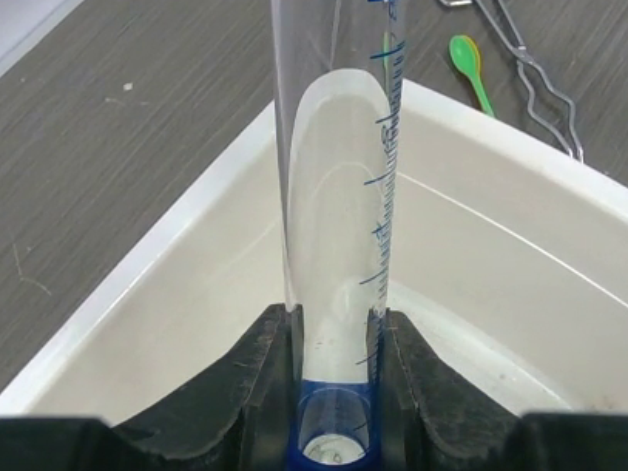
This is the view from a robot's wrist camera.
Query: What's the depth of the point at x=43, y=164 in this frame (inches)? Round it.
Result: around 19 in
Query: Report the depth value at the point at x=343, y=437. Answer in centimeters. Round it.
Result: around 13 cm
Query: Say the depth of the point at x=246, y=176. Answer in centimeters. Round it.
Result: around 25 cm
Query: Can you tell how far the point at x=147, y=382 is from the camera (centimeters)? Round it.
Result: around 27 cm
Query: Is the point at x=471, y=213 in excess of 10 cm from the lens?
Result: yes
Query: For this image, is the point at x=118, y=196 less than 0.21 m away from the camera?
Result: no
